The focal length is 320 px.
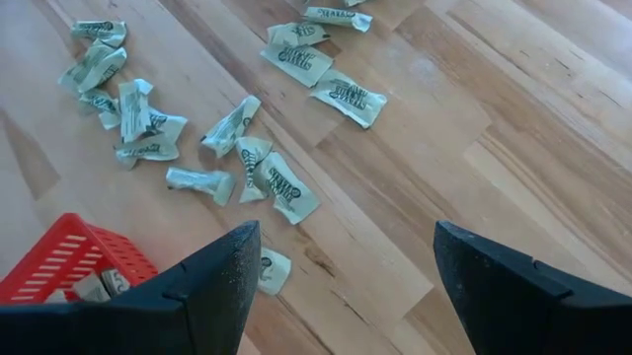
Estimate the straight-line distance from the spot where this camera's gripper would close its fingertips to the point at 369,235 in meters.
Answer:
0.147

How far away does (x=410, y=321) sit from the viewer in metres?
0.235

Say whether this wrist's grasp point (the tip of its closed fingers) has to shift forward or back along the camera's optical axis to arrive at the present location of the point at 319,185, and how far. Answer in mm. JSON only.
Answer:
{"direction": "forward", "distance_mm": 155}

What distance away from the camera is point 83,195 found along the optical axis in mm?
290

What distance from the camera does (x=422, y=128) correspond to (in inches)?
10.36

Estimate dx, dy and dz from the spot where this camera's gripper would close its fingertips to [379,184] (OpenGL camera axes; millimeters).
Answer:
(36, 13, -149)

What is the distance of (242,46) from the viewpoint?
0.989 ft

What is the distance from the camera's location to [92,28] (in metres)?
0.324

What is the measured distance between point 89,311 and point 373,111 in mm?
253

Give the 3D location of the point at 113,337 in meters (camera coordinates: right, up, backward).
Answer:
(-0.027, -0.021, -0.042)

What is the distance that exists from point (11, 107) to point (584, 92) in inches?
20.80

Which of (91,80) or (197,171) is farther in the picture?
(91,80)

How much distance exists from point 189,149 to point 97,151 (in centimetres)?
9.3

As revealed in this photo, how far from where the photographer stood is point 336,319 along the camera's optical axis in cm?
24.2

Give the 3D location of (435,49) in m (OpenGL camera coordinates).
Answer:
(0.099, 0.111, -0.276)

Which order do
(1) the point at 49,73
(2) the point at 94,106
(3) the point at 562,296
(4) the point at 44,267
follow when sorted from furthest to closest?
1. (1) the point at 49,73
2. (2) the point at 94,106
3. (4) the point at 44,267
4. (3) the point at 562,296

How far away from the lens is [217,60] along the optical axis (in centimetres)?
30.2

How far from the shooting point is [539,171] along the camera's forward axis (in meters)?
0.245

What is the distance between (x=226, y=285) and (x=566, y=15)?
339 mm

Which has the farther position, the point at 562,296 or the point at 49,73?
the point at 49,73

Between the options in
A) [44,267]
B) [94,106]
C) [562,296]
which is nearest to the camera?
[562,296]

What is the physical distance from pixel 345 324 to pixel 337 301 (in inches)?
0.70

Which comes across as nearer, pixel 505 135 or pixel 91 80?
pixel 505 135

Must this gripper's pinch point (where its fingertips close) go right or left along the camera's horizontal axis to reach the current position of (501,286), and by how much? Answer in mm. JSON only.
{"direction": "right", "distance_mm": 31}

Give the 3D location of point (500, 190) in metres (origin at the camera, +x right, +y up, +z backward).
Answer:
(0.137, -0.010, -0.246)

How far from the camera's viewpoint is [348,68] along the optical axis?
28.3 cm

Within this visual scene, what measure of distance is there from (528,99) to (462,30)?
81 mm
